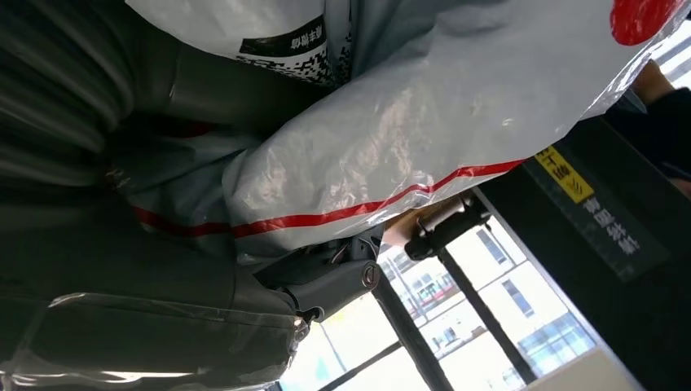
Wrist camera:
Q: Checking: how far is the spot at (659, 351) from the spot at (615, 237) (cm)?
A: 10.3cm
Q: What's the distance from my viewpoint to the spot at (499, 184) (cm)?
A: 39.1cm
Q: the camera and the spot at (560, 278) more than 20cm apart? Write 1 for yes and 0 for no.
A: 1
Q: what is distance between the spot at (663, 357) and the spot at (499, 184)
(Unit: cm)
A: 20.7cm
